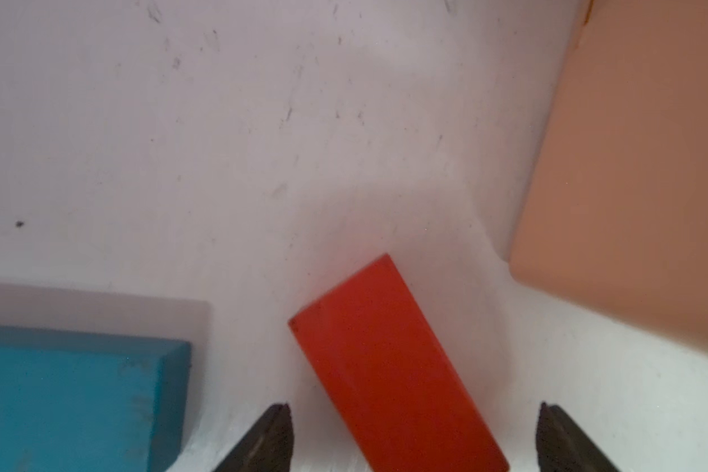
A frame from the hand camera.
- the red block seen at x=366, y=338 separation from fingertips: 2.5 cm
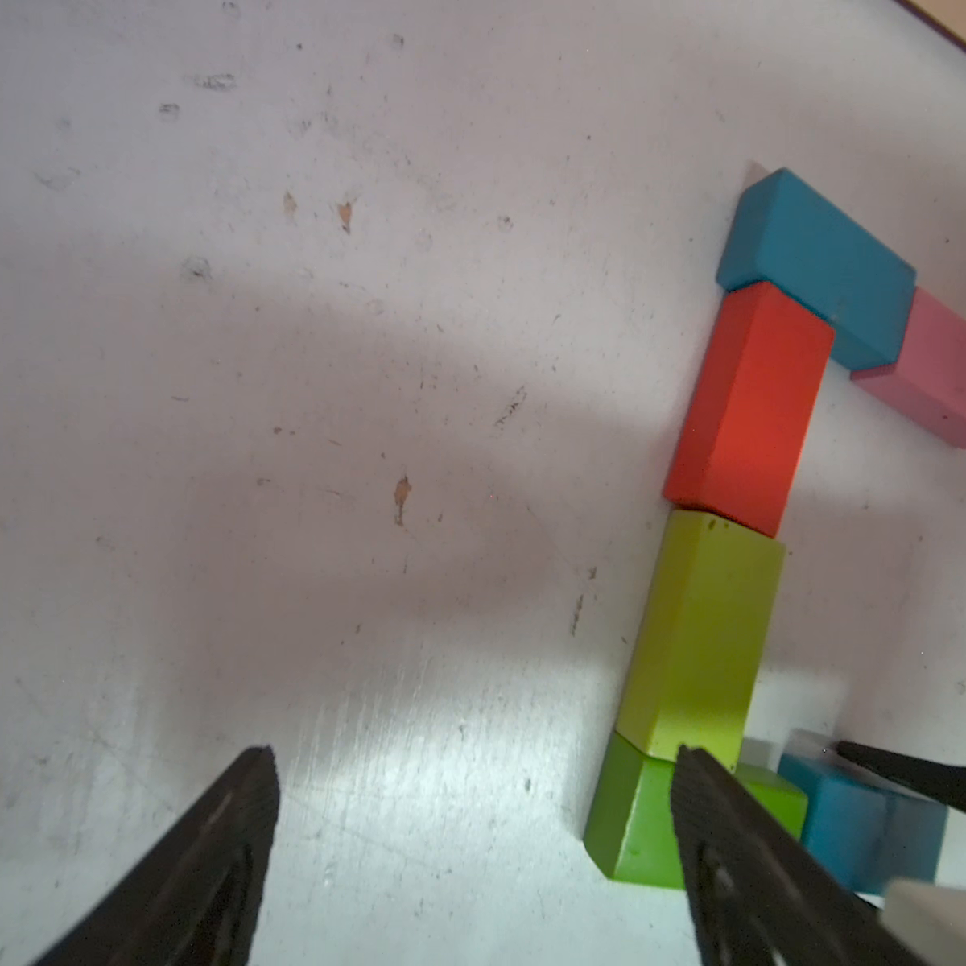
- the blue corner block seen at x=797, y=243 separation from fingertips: 15.2 cm
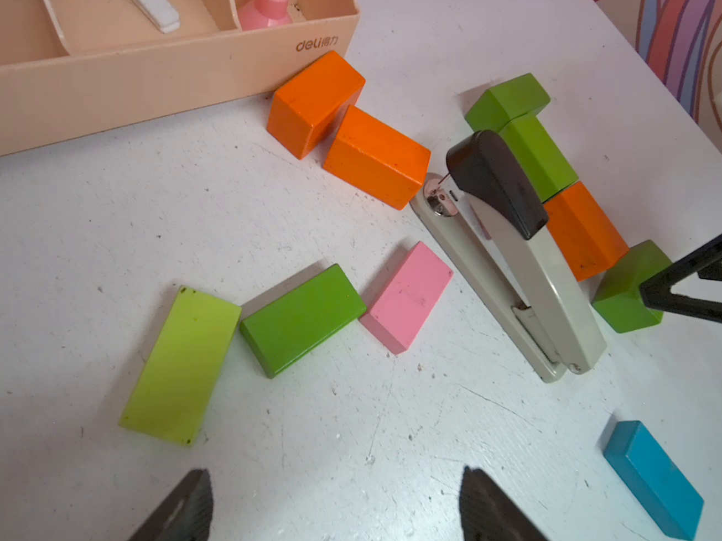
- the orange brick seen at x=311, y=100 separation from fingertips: 19.1 cm
